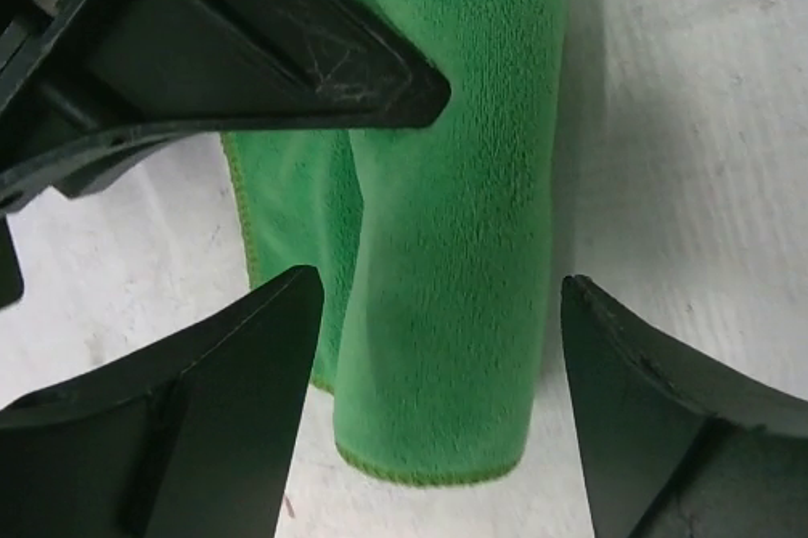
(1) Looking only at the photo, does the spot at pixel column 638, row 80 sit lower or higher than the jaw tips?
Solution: Higher.
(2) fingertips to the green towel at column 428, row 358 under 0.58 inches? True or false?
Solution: False.
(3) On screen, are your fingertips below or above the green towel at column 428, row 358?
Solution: Above.
